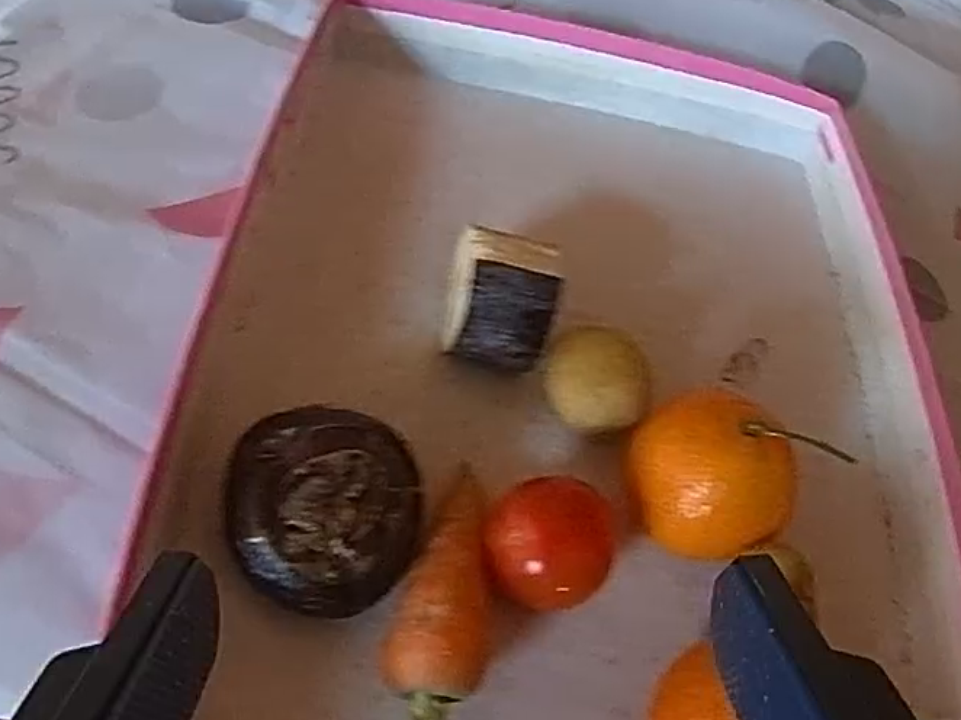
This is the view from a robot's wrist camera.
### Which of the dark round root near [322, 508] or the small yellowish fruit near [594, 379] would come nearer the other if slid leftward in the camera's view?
the small yellowish fruit

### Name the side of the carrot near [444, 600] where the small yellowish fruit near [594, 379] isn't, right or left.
left

